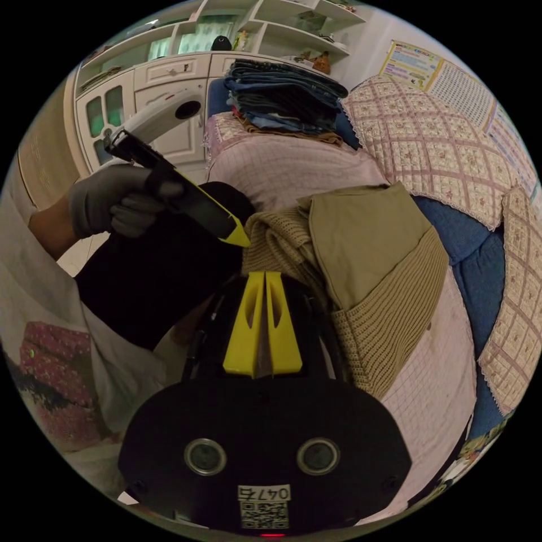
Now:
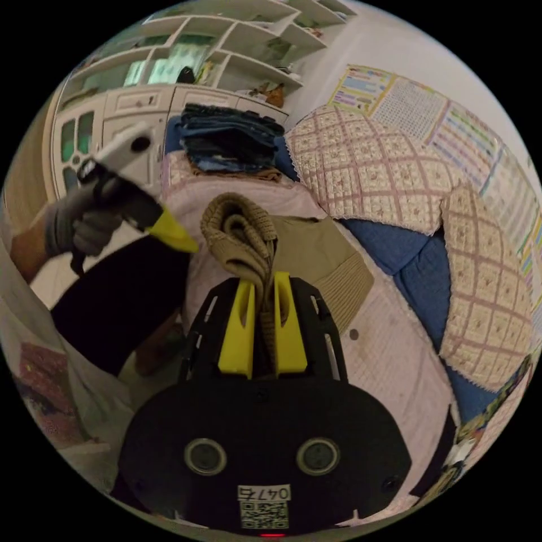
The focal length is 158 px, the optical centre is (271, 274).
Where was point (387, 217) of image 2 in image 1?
[455, 201]
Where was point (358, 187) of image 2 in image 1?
[427, 163]
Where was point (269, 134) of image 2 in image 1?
[332, 94]
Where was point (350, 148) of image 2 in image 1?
[415, 121]
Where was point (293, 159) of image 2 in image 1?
[353, 125]
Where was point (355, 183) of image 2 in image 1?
[424, 159]
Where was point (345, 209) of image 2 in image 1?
[414, 185]
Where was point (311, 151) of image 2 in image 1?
[373, 119]
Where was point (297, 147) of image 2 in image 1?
[357, 113]
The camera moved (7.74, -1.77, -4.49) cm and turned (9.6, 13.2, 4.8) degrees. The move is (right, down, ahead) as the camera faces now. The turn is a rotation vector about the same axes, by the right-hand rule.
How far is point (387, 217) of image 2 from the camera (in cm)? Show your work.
In image 1: (455, 201)
Lens distortion: too large to triangulate
Depth ≈ 45.9 cm
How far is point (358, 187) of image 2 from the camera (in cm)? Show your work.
In image 1: (427, 163)
Lens distortion: too large to triangulate
Depth ≈ 50.6 cm
